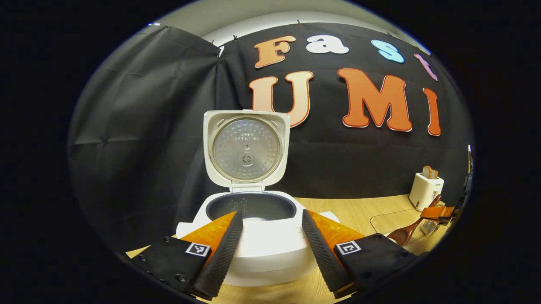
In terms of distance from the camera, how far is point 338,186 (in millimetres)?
563

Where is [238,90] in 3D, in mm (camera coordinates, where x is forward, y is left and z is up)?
(733, 191, 426)

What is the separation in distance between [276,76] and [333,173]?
59.5 cm

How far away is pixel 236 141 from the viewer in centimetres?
36.4

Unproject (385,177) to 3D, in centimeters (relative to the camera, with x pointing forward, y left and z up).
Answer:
(46.2, -54.1, -13.1)

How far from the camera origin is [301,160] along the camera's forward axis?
0.593 m

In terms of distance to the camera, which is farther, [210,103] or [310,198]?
[210,103]

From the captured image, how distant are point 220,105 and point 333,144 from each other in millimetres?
698

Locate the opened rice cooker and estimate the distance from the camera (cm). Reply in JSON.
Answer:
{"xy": [248, 204], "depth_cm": 37.5}

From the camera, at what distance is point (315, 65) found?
496 millimetres

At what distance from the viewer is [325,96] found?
0.497 m

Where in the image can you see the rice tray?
(396, 218)

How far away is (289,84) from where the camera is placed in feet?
1.842

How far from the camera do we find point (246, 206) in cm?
37.6

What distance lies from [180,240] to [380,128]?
668mm

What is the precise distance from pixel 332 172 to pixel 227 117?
49.5cm

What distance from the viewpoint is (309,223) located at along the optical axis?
111mm

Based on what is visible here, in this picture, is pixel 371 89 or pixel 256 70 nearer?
pixel 371 89

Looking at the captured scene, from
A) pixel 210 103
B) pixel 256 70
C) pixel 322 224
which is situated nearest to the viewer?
pixel 322 224
